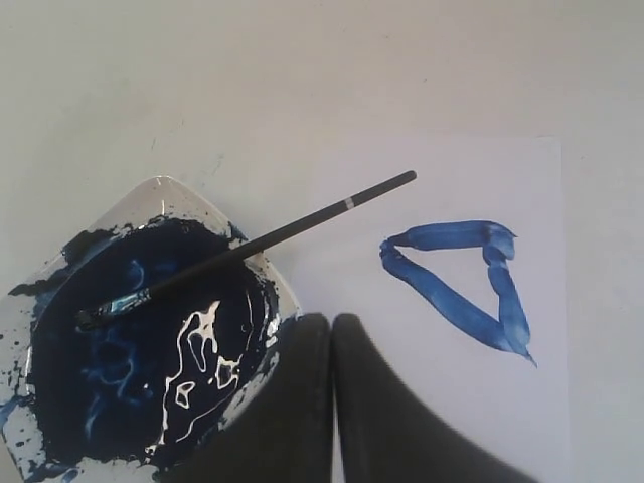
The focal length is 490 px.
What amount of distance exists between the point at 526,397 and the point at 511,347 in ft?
0.112

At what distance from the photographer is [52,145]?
1.849ft

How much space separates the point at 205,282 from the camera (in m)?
0.426

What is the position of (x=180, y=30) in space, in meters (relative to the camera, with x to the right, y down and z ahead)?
(-0.172, -0.233, 0.613)

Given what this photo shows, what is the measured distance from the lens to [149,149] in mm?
527

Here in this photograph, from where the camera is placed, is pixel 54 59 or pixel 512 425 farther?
pixel 54 59

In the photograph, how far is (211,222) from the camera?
447 millimetres

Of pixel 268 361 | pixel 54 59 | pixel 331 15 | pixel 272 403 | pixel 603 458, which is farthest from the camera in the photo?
pixel 54 59

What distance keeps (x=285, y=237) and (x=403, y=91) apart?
0.199 meters

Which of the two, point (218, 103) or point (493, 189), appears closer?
point (493, 189)

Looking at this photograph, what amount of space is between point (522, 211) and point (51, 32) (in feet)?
2.097

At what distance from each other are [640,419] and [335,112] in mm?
350

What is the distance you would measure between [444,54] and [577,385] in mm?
325

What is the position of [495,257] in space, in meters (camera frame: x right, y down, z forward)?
(0.136, 0.029, 0.387)

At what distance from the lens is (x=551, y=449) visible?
0.320 meters

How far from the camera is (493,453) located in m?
0.326

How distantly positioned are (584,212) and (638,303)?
77 mm

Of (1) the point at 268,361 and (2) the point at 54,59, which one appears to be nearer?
(1) the point at 268,361

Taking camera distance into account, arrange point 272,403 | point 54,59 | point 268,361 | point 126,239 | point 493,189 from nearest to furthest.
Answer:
point 272,403 < point 268,361 < point 493,189 < point 126,239 < point 54,59

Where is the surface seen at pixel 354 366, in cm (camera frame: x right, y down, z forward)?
(0.6, 2.7, 9.0)

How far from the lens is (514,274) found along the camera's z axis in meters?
0.378

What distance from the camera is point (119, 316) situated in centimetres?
43.0

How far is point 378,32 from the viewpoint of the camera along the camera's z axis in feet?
1.755
